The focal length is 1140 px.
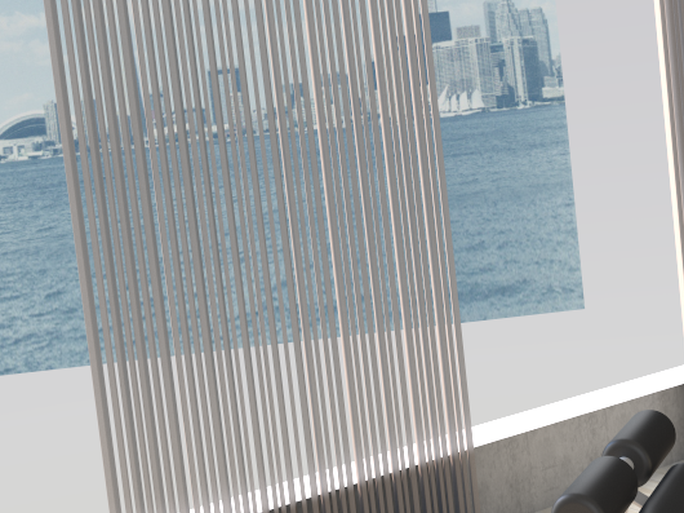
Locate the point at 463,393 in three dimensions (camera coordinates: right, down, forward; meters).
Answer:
(0.36, 0.40, 3.38)

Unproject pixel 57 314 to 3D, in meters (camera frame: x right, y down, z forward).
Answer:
(-8.09, 1.64, 32.95)

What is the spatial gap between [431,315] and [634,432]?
1.49 metres

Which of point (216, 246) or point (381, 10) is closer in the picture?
point (216, 246)

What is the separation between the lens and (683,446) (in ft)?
13.0

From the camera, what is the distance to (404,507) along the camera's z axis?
3384 millimetres

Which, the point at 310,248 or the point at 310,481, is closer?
the point at 310,481

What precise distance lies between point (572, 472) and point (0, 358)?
31.3m

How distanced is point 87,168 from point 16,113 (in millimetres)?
30910

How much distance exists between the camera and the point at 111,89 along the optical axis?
282cm

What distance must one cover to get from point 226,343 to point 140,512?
0.47m

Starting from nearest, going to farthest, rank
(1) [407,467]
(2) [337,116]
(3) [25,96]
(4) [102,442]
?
1. (4) [102,442]
2. (2) [337,116]
3. (1) [407,467]
4. (3) [25,96]

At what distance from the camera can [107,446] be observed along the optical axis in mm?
2837

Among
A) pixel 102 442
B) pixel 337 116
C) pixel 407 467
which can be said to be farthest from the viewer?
pixel 407 467

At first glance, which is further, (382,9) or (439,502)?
(439,502)

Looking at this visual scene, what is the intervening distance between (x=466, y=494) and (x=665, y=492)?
5.64 ft

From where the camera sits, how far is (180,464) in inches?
116

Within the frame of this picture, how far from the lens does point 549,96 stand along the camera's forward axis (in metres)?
32.3

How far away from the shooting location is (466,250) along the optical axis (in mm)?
32774

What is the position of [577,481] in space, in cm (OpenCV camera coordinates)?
(34, 32, 164)

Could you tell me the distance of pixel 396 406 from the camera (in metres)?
3.26

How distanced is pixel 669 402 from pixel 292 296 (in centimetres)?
156

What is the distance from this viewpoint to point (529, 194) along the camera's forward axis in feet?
107
